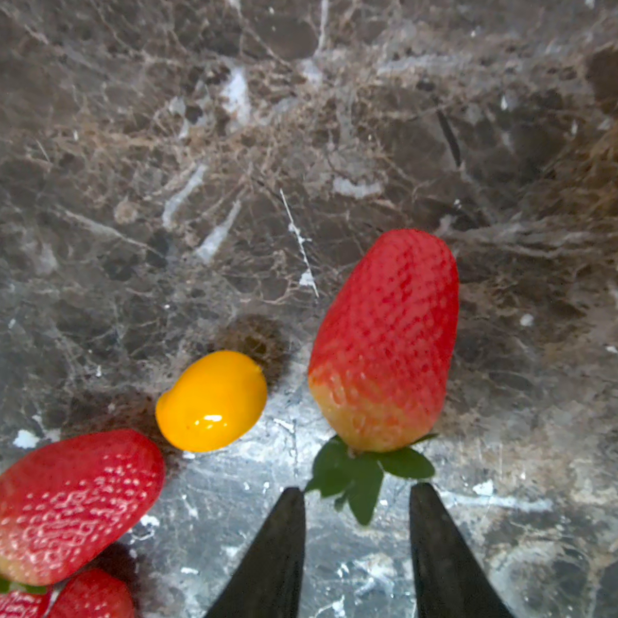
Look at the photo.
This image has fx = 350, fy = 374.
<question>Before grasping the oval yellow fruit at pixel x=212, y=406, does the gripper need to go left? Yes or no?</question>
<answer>yes</answer>
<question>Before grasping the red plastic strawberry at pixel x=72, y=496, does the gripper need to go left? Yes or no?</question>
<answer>yes</answer>
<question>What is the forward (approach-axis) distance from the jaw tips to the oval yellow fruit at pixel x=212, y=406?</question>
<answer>approximately 2.0 cm</answer>
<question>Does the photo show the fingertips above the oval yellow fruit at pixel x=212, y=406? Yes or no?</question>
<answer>no</answer>
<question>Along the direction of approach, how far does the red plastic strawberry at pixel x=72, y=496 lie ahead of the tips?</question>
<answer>approximately 1.3 cm</answer>
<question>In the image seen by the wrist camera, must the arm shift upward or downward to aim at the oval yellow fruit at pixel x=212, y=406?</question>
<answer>up</answer>
